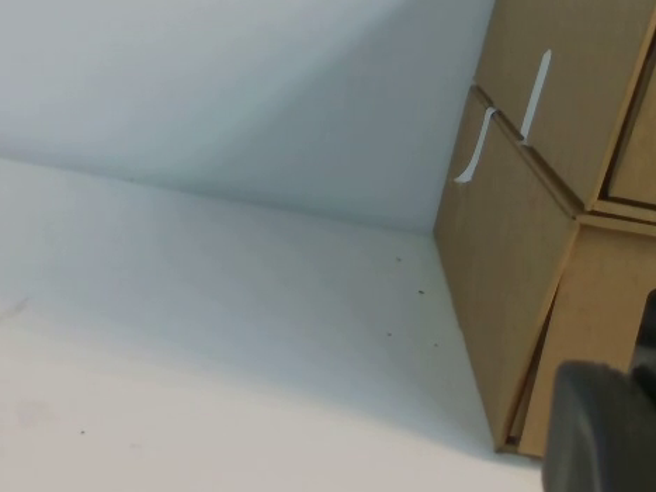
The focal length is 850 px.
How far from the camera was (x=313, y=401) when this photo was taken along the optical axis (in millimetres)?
495

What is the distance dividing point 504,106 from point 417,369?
0.19 metres

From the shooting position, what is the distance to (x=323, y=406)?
1.607ft

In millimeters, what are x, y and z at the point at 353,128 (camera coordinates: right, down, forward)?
(22, -101, 735)

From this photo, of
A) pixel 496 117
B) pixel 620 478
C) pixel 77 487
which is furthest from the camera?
pixel 496 117

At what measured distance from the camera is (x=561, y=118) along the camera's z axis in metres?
0.47

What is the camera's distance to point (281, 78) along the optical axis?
0.72 metres

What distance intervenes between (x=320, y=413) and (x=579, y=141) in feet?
0.67

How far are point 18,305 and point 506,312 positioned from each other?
307mm

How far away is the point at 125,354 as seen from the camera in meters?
0.51

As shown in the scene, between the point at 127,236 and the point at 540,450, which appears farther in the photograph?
the point at 127,236

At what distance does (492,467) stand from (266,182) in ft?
1.23

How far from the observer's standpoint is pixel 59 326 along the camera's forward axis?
0.53m

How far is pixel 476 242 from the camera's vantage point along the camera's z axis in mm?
601

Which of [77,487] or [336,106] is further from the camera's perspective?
[336,106]

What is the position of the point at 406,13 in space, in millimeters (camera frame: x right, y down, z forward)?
(63, -187, 690)

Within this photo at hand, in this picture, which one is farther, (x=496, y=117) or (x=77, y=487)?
(x=496, y=117)

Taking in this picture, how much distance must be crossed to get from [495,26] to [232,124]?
23.3 cm

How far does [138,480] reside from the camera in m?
0.41

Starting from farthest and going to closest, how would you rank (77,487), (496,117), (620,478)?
1. (496,117)
2. (77,487)
3. (620,478)

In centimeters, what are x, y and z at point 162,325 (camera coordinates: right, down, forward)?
(-10.8, 5.2, 55.2)

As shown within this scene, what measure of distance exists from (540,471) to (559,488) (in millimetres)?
372

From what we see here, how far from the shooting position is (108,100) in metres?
0.73
